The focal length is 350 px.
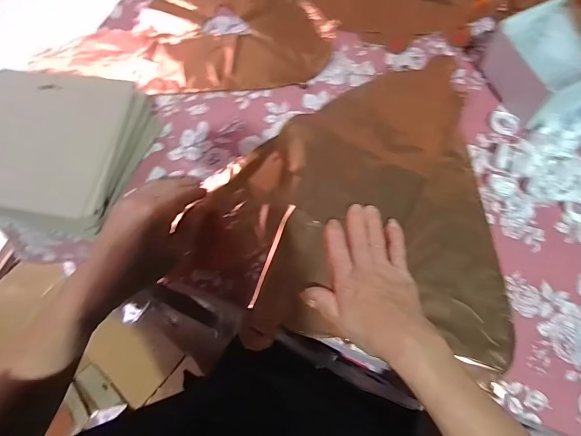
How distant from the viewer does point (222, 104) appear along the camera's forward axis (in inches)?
19.24

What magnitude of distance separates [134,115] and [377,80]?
1.050 feet

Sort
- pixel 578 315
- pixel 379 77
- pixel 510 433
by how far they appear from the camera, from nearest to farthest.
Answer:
pixel 510 433
pixel 578 315
pixel 379 77

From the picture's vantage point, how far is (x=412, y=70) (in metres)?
0.49

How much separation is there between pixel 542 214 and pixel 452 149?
131mm

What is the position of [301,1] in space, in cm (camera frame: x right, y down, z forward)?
(1.8, -34.3, 55.5)

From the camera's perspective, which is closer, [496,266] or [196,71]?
[496,266]

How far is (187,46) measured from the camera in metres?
0.54

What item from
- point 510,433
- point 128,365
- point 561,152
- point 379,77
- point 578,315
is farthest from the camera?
point 128,365

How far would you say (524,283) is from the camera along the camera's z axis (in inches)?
14.94

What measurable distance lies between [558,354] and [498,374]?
2.73 inches

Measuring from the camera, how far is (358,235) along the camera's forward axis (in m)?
0.40

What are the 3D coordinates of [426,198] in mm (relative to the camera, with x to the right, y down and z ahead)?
(167, -23, 421)

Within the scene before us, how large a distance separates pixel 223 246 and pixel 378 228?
7.17 inches

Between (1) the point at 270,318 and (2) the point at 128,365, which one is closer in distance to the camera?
(1) the point at 270,318

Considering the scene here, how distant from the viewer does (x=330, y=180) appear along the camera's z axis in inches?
16.96

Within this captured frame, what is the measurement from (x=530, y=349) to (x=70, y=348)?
0.45m

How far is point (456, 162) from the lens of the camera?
1.426 feet

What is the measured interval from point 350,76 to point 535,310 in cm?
37.5

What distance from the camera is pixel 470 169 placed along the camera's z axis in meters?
0.43

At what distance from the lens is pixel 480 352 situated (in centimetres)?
35.1

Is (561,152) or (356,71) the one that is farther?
(356,71)

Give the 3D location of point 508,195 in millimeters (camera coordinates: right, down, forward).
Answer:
(263, -28, 408)
